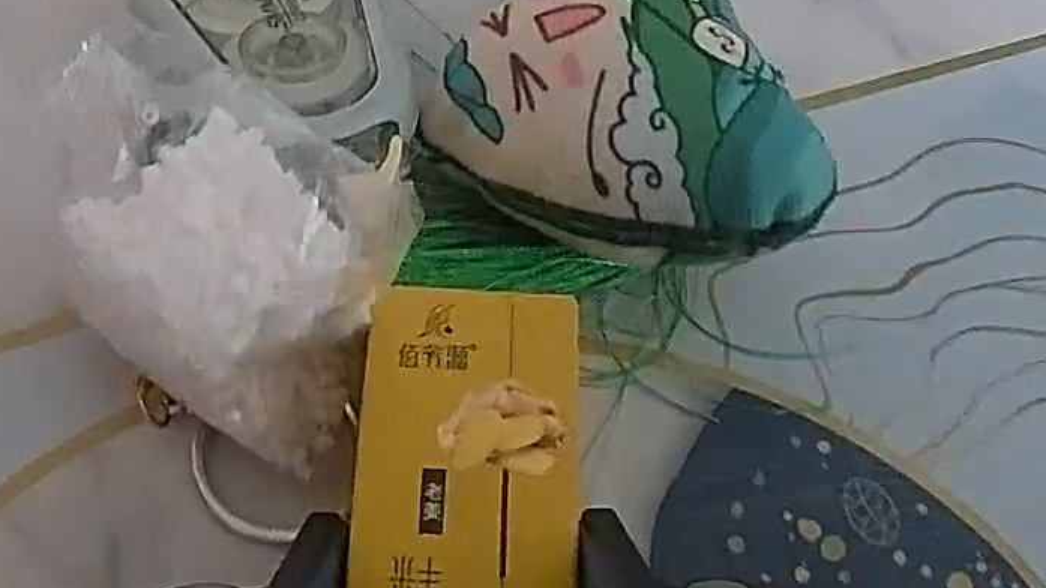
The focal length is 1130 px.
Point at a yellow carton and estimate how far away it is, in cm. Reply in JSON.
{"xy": [465, 534], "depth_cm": 14.0}
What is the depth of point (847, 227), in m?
0.23
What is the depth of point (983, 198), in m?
0.23
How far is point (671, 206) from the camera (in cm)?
17.9
